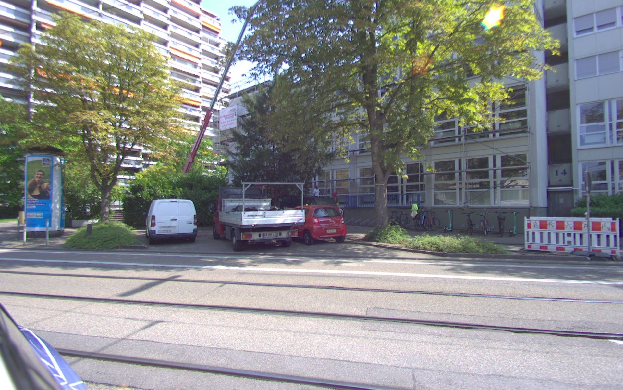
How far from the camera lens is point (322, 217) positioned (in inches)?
467

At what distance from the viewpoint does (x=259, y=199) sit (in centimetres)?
1313

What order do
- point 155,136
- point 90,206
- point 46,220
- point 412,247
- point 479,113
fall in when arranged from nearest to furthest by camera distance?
1. point 412,247
2. point 479,113
3. point 46,220
4. point 155,136
5. point 90,206

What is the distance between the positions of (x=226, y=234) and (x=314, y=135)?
19.6 feet

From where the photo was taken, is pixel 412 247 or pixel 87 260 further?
pixel 412 247

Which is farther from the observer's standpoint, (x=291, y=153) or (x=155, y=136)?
(x=155, y=136)

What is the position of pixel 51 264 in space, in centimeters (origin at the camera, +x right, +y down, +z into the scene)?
(-620, 166, 786)

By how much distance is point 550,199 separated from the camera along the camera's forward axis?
74.9 feet

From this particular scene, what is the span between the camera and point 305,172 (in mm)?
16802

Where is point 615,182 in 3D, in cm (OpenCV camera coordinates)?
(1922, -66, 2014)

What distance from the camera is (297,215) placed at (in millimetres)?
10450

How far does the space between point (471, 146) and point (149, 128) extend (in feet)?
57.4

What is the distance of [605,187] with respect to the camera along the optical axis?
71.5 ft

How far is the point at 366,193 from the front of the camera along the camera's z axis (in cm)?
2350

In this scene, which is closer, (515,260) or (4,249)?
(515,260)

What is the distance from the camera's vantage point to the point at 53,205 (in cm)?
1557

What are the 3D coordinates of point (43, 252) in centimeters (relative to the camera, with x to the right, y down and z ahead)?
(-834, 179, 1027)

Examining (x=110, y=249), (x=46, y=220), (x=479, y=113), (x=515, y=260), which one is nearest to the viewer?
(x=515, y=260)

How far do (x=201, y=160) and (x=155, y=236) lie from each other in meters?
47.5

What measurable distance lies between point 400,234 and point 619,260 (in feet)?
19.1

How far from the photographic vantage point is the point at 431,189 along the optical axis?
2042cm

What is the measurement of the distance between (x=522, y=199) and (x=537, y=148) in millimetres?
2642

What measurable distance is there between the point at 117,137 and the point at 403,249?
45.2 feet
